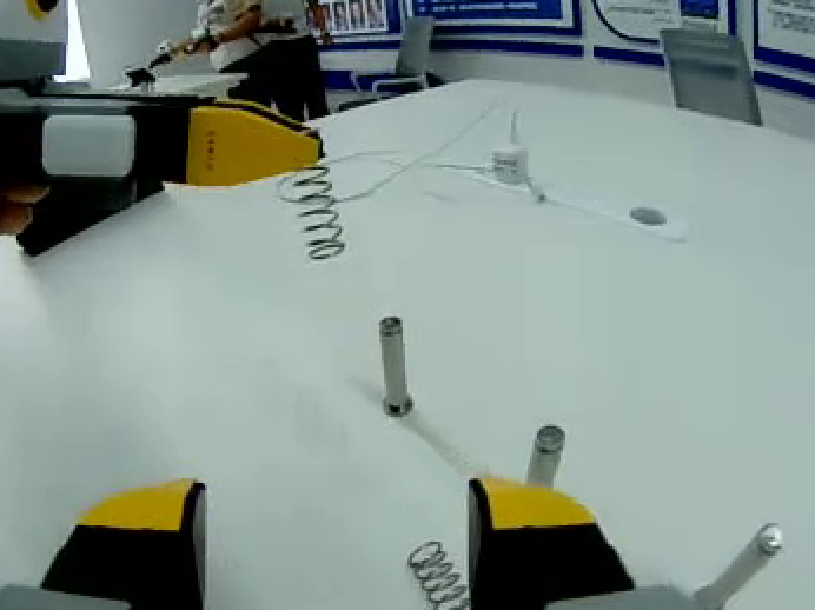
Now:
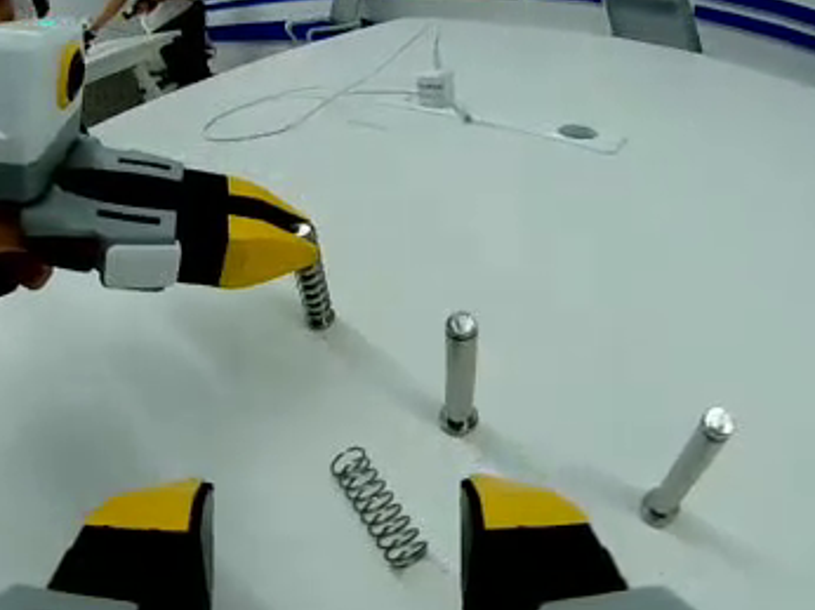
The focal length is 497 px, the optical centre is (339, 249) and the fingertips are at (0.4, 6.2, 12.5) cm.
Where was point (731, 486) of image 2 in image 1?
[779, 595]
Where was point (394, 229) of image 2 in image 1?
[473, 316]
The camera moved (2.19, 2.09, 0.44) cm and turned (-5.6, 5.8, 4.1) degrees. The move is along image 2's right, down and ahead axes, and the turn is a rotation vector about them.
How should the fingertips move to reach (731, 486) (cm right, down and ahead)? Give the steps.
Same point in image 1: (779, 595)
Lens distortion: too large to triangulate
Depth: about 13.8 cm
Right of the camera: about 16.1 cm
Down from the camera: about 9.7 cm
From the fingertips = (right, down, depth) - fingertips = (16.1, 9.7, 13.8) - (0.4, 6.2, 12.5) = (15.7, 3.5, 1.3) cm
Is that point where the fingertips would close? no
